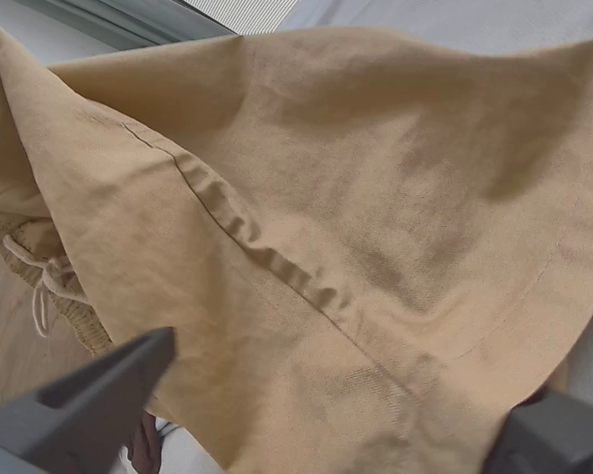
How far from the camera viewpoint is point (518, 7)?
12.3 centimetres

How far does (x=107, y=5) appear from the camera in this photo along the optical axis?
2.643ft

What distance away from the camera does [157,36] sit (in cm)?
96.5

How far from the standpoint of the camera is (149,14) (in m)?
0.866

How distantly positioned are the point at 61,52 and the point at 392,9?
1420 mm

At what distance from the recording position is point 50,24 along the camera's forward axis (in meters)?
0.836

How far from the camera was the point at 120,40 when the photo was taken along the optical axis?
990mm

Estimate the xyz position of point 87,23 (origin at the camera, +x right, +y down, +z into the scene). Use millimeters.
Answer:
(-983, -945, 898)

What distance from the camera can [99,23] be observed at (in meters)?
0.893

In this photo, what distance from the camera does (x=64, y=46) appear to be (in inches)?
34.55

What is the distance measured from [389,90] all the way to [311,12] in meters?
0.651

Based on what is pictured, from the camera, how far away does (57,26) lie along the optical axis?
33.90 inches

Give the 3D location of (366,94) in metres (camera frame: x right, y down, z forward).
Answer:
(0.032, -0.063, 0.116)

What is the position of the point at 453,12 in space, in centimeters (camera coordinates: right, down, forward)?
(13.4, -17.9, 17.4)
